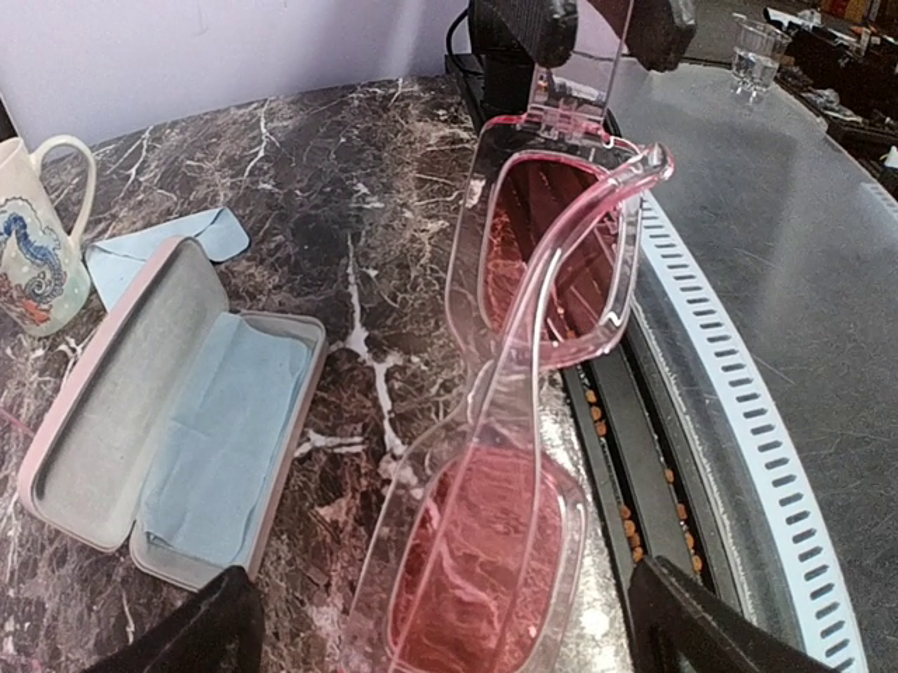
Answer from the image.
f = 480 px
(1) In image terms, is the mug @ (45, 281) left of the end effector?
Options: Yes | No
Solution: Yes
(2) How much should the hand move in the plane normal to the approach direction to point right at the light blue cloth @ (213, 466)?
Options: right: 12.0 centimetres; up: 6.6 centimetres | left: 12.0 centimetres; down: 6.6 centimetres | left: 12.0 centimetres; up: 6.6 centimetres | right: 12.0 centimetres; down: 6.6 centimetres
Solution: left: 12.0 centimetres; down: 6.6 centimetres
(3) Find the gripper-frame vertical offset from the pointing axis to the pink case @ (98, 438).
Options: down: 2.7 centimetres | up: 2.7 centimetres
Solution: down: 2.7 centimetres
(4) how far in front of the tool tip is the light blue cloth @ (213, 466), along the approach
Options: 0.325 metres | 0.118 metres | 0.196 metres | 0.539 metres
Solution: 0.118 metres
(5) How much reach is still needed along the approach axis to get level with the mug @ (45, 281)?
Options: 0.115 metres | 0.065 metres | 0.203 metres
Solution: 0.203 metres
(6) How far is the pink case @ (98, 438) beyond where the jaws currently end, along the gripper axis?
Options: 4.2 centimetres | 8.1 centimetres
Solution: 8.1 centimetres
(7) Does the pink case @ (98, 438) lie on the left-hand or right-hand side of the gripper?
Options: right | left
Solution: left
